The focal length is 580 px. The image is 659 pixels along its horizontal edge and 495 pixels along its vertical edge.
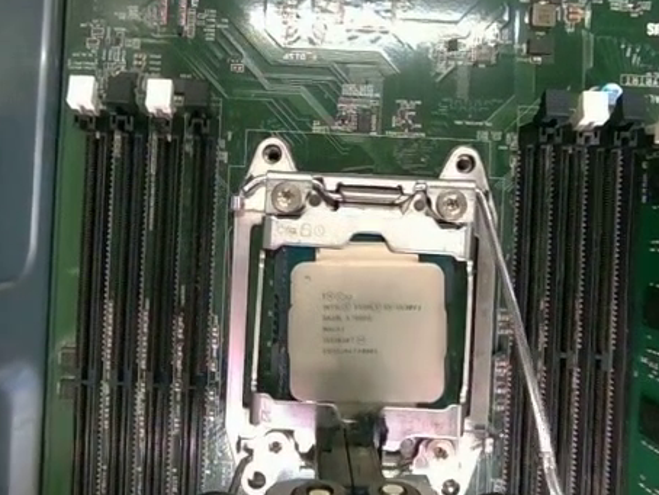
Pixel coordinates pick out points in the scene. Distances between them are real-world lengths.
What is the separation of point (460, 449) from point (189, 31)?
0.145 meters

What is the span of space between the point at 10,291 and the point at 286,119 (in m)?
0.088

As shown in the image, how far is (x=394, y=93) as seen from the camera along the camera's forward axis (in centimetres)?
16.7

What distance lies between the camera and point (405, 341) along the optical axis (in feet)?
0.531

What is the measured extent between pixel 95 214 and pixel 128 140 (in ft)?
0.077

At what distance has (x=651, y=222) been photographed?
0.159 meters

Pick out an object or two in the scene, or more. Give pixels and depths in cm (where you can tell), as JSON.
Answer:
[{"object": "thin wire socket lever", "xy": [523, 354]}, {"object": "cpu", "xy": [369, 327], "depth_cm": 16.1}]

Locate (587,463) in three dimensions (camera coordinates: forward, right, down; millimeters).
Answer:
(171, 74, 62)

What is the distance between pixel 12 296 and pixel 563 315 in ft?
0.499

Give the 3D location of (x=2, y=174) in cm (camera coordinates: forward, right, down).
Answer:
(13.9, -8.2, -1.8)

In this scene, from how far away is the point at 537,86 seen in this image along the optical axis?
168mm

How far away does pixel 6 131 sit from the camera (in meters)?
0.140

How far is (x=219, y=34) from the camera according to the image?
0.538ft

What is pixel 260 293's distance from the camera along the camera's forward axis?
6.45 inches

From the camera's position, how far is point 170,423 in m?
0.167
